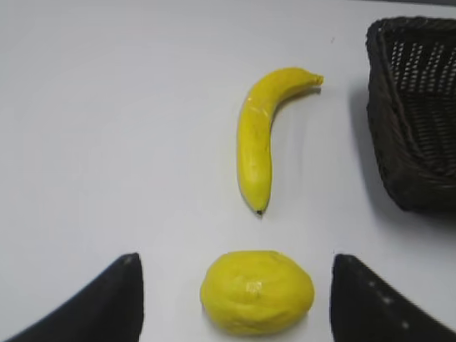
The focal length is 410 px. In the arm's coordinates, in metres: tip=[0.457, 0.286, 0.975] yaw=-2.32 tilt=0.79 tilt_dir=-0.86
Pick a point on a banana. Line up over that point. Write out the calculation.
Banana: pixel (259, 137)
Going straight down, the gripper lands at: (198, 334)
Error right in the picture ≈ 0.049 m
Error up in the picture ≈ 0.172 m
Picture right, in the arm's axes = (cos(yaw), sin(yaw)) = (cos(-2.32), sin(-2.32)) = (-0.681, -0.732)
Picture up, in the arm's axes = (-sin(yaw), cos(yaw)) = (0.732, -0.681)
Move = error right × picture right + error up × picture up = 0.049 × (-0.681, -0.732) + 0.172 × (0.732, -0.681) = (0.093, -0.153) m
Goal = tip + move = (0.457, 0.286) + (0.093, -0.153) = (0.550, 0.133) m
Length of the move = √(0.093² + (-0.153)²) = 0.179 m
Lined up already (within 0.02 m)? 0.179 ≥ 0.02, so no
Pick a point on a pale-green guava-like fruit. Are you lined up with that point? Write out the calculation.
Pale-green guava-like fruit: pixel (258, 292)
Going straight down, the gripper lands at: (198, 334)
Error right in the picture ≈ 0.037 m
Error up in the picture ≈ 0.023 m
Picture right, in the arm's axes = (cos(yaw), sin(yaw)) = (cos(-2.32), sin(-2.32)) = (-0.681, -0.732)
Picture up, in the arm's axes = (-sin(yaw), cos(yaw)) = (0.732, -0.681)
Move = error right × picture right + error up × picture up = 0.037 × (-0.681, -0.732) + 0.023 × (0.732, -0.681) = (-0.008, -0.043) m
Goal = tip + move = (0.457, 0.286) + (-0.008, -0.043) = (0.449, 0.243) m
Length of the move = √((-0.008)² + (-0.043)²) = 0.044 m
Lined up (within 0.02 m)? 0.044 ≥ 0.02, so no
